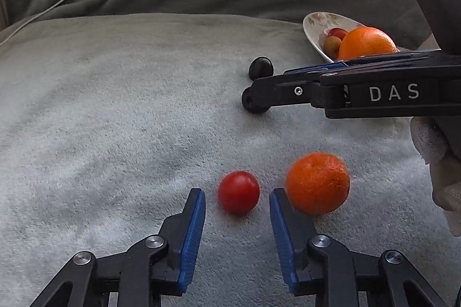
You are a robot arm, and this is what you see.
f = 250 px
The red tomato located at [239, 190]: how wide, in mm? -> 24 mm
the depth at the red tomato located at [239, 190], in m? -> 0.132 m
